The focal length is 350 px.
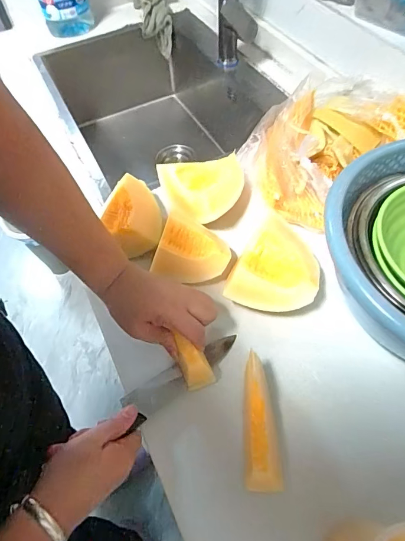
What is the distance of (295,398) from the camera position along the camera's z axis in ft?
1.362

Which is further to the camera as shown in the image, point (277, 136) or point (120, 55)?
point (120, 55)

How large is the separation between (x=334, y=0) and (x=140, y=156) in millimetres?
605

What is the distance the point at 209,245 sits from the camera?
0.487 meters

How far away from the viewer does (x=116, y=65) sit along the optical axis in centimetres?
107.6

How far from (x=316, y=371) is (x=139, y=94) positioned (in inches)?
39.90

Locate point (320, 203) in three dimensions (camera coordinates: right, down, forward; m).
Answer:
(0.174, -0.098, 0.521)

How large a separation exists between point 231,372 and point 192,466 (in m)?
0.115

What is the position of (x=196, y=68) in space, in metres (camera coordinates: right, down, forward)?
(-0.018, -0.595, 1.043)

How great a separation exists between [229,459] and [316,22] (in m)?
0.769

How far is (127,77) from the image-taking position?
1092 millimetres

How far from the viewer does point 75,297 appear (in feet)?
4.810

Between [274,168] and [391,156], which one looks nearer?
[391,156]

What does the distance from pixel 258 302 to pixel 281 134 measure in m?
0.288

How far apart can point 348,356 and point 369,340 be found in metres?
0.035

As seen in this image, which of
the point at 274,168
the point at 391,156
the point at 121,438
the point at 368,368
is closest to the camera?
the point at 121,438

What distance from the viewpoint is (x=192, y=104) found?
3.650ft

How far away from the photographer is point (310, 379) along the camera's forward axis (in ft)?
1.391

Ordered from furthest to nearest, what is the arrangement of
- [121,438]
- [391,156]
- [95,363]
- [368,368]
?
[95,363]
[391,156]
[368,368]
[121,438]

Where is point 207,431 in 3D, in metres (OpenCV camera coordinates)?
(0.006, 0.191, 0.417)

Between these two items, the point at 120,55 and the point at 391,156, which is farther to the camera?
the point at 120,55

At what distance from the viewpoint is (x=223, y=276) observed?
517 mm

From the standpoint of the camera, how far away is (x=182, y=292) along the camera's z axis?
0.405 m
